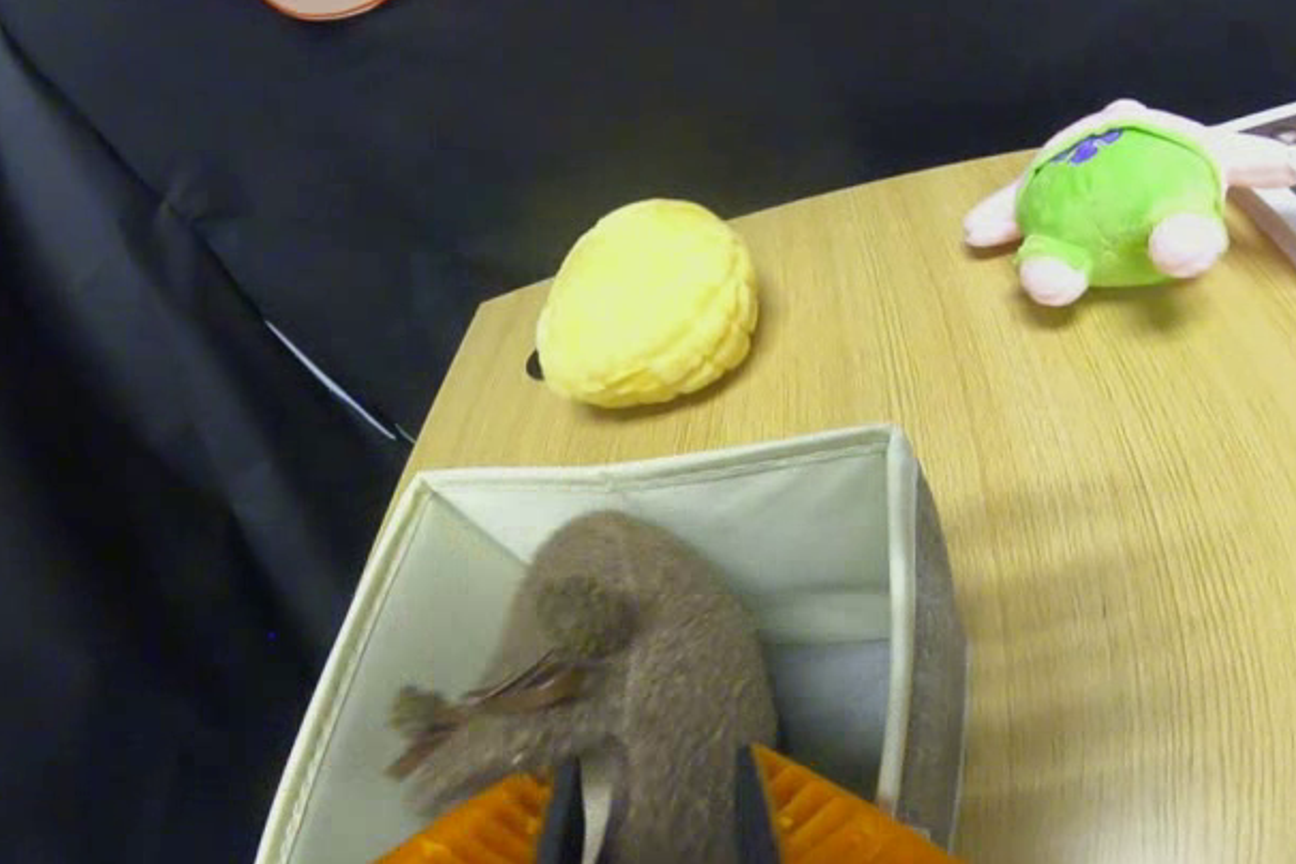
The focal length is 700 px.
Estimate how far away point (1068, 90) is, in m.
0.48
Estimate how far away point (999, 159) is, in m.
0.50
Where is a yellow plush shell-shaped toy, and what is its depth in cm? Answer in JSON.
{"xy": [646, 298], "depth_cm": 42.2}
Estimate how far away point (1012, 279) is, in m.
0.42
